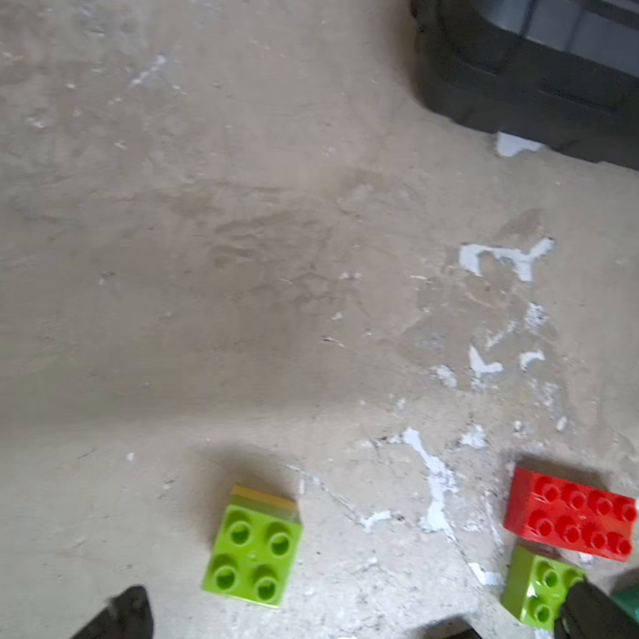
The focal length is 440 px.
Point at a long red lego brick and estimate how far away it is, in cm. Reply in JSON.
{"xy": [565, 515], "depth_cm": 22.6}
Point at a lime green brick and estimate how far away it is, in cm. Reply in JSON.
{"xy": [539, 578], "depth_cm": 21.8}
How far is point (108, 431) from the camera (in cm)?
19.8
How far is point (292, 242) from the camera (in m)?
0.22
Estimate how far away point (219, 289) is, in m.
0.21
